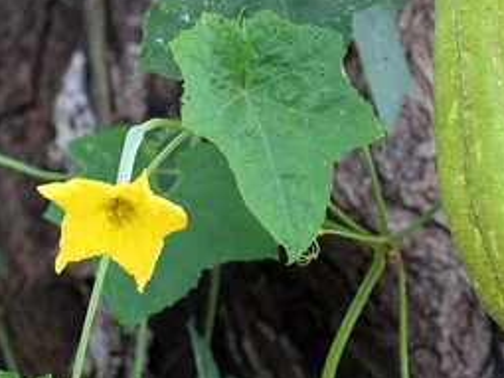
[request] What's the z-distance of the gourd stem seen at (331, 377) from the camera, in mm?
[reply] 953 millimetres.
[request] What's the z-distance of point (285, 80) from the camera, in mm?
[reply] 827 millimetres.
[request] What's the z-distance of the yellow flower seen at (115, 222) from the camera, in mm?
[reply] 780 millimetres.
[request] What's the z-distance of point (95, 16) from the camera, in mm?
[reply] 1250 millimetres.
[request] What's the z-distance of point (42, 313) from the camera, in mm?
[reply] 1167 millimetres.
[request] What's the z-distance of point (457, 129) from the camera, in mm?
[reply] 820 millimetres.
